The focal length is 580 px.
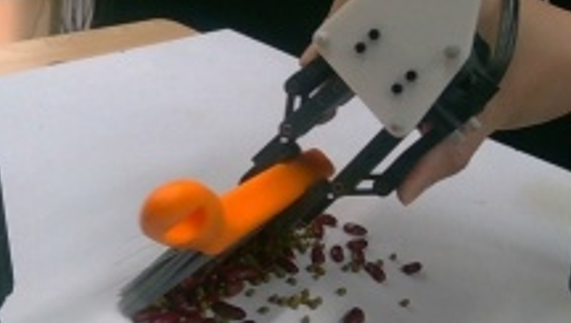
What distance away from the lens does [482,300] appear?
0.370 meters

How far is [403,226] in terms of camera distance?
1.395 feet

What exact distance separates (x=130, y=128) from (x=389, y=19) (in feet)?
0.919

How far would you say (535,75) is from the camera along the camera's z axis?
30.4cm

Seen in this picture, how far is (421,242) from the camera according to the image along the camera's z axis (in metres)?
0.412

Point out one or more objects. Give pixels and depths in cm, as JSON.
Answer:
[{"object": "orange-handled brush", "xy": [239, 213], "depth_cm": 26.4}]

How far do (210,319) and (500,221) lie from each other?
0.918 feet

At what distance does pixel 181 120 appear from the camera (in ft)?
1.573

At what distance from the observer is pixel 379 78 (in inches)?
8.70

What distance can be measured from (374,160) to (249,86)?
0.325 metres

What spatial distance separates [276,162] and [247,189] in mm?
31

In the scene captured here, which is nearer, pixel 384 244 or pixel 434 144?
pixel 434 144

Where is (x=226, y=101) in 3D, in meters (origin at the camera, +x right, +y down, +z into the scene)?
(-0.057, -0.056, 0.539)

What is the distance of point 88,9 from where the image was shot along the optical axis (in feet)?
5.981

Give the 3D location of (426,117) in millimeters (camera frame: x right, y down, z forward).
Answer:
(63, -20, 268)

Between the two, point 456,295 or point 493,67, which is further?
point 456,295

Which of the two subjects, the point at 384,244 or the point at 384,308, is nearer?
the point at 384,308

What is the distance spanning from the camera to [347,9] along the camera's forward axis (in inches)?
8.69
